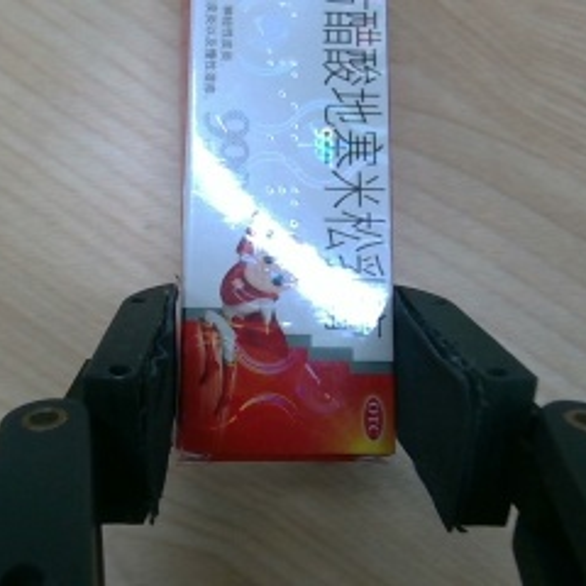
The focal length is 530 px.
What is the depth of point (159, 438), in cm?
8.1
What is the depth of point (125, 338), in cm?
8.2
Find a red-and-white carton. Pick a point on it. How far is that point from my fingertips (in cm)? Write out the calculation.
Where the fingertips would meet: pixel (277, 333), depth ≈ 11.2 cm
Red-and-white carton: pixel (286, 220), depth ≈ 9.4 cm
Ahead = object depth − fingertip depth = 9.4 − 11.2 = -1.8 cm
Right of the fingertips ≈ 0.0 cm
Down from the fingertips ≈ -2.1 cm
Straight-line distance = √(ahead² + right² + down²) = √((-1.8)² + 0.0² + (-2.1)²) = 2.8 cm
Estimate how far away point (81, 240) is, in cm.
12.4
